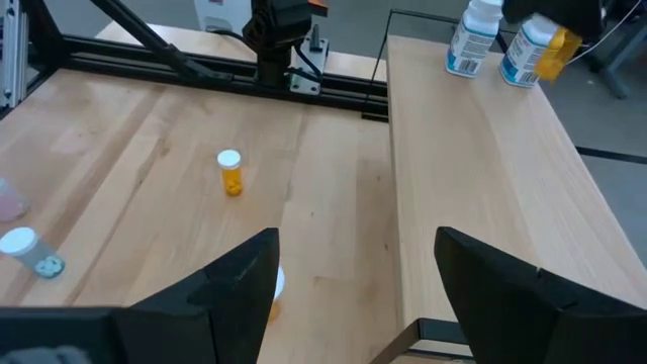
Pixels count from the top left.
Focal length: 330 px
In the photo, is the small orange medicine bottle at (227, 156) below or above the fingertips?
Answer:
above
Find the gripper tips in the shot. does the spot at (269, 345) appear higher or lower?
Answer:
lower
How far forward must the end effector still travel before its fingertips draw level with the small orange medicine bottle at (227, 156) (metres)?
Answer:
0.277 metres
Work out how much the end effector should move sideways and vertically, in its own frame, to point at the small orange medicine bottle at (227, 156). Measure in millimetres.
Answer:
126 millimetres left; 50 millimetres down
